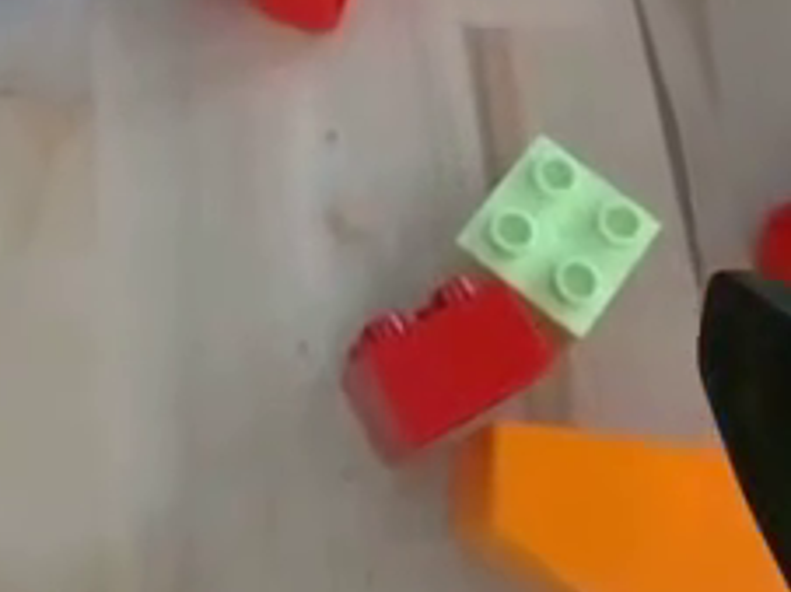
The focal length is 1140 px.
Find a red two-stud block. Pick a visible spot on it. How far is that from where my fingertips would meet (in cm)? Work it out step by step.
Where the fingertips would meet: pixel (360, 340), depth ≈ 10.9 cm
Red two-stud block: pixel (442, 362), depth ≈ 21.0 cm
Ahead = object depth - fingertip depth = 21.0 - 10.9 = 10.1 cm
Right of the fingertips ≈ 2.5 cm
Down from the fingertips ≈ 2.1 cm
Distance = √(ahead² + right² + down²) = √(10.1² + 2.5² + 2.1²) = 10.6 cm
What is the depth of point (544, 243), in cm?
23.2
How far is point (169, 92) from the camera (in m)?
0.261
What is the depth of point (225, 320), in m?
0.243
